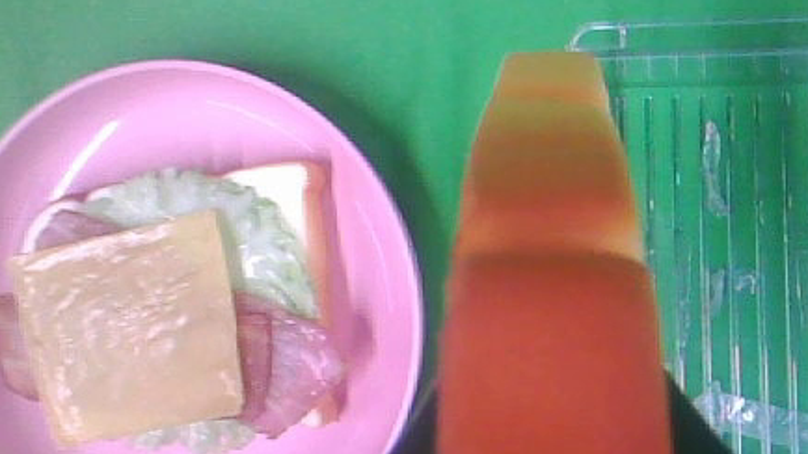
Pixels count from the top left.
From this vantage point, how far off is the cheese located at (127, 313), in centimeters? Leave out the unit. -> 36.9
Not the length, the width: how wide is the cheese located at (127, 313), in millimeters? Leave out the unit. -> 82
